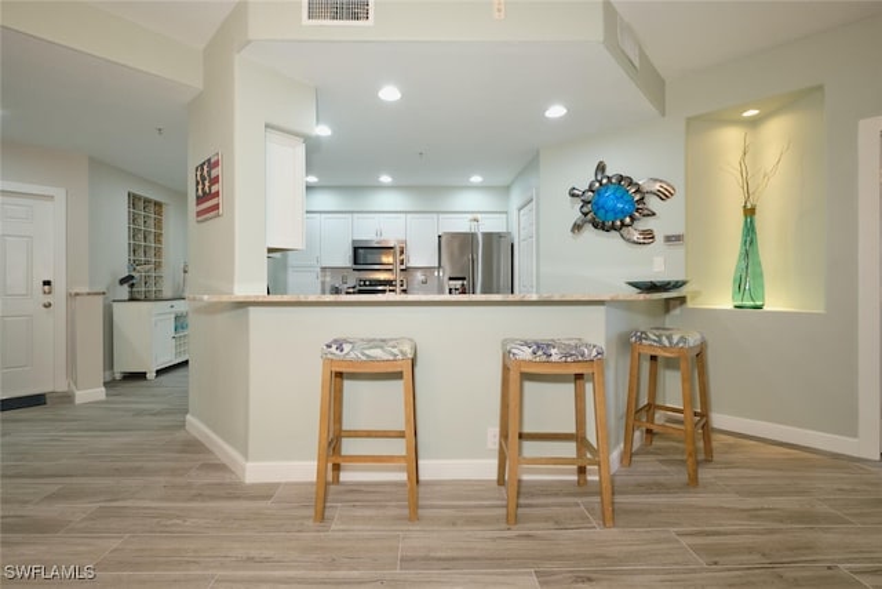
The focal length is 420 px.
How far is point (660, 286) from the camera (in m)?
2.56
